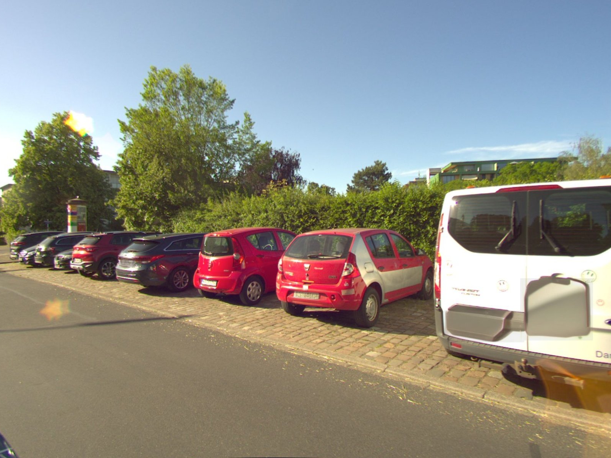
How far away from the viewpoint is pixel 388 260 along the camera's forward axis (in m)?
6.65

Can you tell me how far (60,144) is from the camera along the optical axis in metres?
49.6

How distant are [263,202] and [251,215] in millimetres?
810

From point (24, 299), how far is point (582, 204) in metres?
11.1

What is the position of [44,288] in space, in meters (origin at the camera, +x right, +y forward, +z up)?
(-7.86, 10.91, -1.74)

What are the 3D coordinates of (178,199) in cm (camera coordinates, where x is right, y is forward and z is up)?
(-645, 1886, 144)

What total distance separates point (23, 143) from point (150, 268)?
51.4 metres

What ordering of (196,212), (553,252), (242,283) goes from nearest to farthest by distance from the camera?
1. (553,252)
2. (242,283)
3. (196,212)

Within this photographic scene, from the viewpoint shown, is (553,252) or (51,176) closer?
(553,252)

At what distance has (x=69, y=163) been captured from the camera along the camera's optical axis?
47675 mm

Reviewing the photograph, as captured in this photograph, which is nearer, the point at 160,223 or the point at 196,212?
the point at 196,212

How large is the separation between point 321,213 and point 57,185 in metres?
46.5

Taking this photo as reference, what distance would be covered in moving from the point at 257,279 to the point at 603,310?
19.5 feet

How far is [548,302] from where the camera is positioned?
3448 mm

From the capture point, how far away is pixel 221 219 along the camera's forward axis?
17550 mm

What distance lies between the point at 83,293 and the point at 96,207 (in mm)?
44704

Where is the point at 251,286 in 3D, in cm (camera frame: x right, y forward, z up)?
(-112, 775, -115)

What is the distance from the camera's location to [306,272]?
6083 mm

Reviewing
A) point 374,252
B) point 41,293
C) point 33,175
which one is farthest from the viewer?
point 33,175

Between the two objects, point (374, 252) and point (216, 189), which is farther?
point (216, 189)

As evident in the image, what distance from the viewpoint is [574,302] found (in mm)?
3359

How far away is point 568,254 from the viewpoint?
3.44 m

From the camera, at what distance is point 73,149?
49.3 metres
